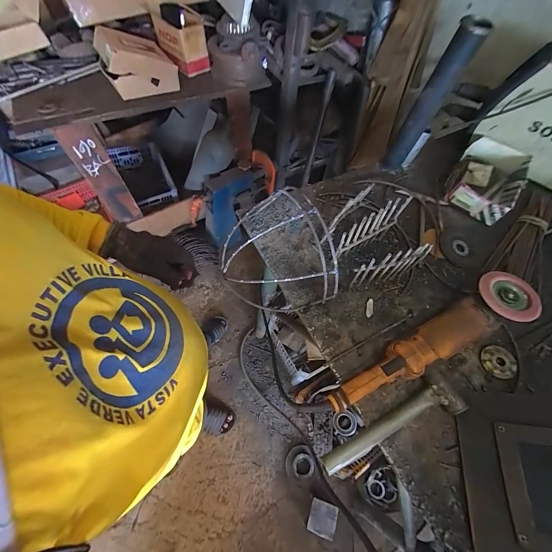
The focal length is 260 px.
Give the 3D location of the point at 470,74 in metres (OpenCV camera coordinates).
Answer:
(0.595, -0.618, 0.795)

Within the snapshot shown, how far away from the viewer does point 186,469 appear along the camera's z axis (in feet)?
3.460

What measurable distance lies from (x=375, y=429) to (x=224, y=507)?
0.984m

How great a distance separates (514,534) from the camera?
31.4cm

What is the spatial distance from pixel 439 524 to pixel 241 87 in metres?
1.290

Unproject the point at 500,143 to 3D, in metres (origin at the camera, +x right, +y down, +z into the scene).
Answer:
(0.571, -0.337, 0.661)

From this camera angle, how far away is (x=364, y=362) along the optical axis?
0.450 meters

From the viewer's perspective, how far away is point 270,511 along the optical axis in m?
1.011

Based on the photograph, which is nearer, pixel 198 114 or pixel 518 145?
pixel 518 145

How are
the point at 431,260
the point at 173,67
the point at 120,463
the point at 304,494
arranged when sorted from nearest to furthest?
the point at 120,463, the point at 431,260, the point at 173,67, the point at 304,494

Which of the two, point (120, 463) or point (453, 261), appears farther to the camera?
point (453, 261)

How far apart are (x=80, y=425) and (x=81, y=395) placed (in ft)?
0.071

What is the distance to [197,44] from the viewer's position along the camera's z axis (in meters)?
0.921

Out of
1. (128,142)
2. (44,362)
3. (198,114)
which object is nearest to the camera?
(44,362)

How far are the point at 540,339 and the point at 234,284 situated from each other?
1.190 meters

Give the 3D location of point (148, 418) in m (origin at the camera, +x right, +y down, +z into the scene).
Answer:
(-0.131, 0.148, 0.268)

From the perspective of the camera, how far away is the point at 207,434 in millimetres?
1103

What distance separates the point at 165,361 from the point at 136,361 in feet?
0.137

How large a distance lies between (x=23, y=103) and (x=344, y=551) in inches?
80.37

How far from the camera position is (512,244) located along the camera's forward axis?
1.860ft

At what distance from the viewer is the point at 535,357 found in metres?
0.471

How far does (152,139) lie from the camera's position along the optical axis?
160.9 cm

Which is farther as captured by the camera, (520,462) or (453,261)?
(453,261)
